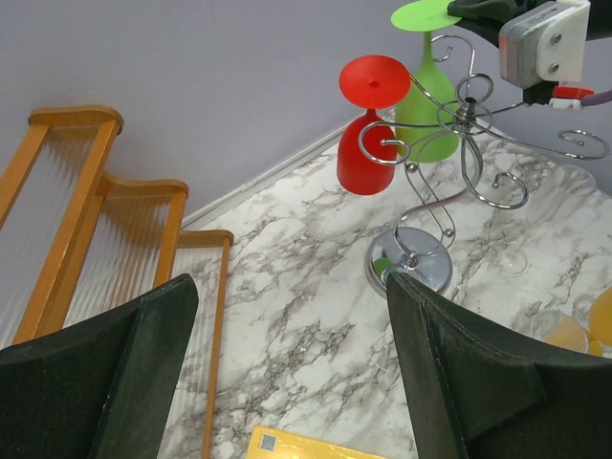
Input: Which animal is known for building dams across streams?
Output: Beavers are known for building dams across streams.
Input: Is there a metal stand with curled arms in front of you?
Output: Yes, a metal stand with curled arms is standing on the surface.
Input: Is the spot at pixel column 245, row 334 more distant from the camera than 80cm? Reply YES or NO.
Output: NO.
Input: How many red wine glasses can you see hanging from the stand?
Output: There is one red wine glass hanging from the stand.
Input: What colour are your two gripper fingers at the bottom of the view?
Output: My gripper fingers are black.
